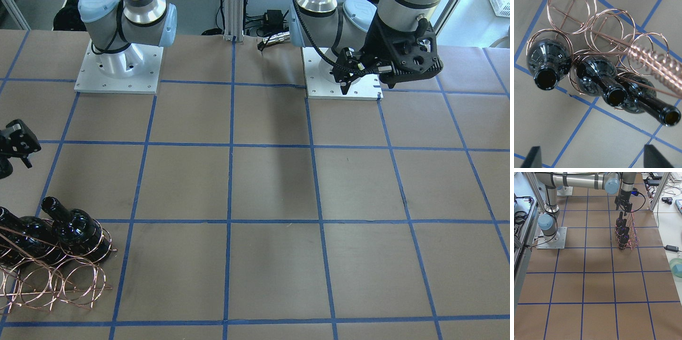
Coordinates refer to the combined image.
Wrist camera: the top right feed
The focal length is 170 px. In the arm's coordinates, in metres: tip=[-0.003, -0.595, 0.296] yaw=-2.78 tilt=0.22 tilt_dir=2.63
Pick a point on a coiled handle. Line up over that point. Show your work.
Coiled handle: at (665, 71)
Going straight down, the gripper lands at: (567, 81)
Gap right in the picture ≈ 0.123 m
Gap up in the picture ≈ 0.057 m
Picture right, in the arm's axes = (cos(yaw), sin(yaw)) = (cos(-2.78), sin(-2.78)) = (-0.935, -0.354)
Picture up, in the arm's axes = (-sin(yaw), cos(yaw)) = (0.354, -0.935)
Move = gap right × picture right + gap up × picture up = 0.123 × (-0.935, -0.354) + 0.057 × (0.354, -0.935) = (-0.095, -0.097) m
New position = tip + move = (-0.003, -0.595) + (-0.095, -0.097) = (-0.098, -0.692) m
Length of the move = √((-0.095)² + (-0.097)²) = 0.136 m
Lined up already (within 0.02 m)? 0.136 ≥ 0.02, so no
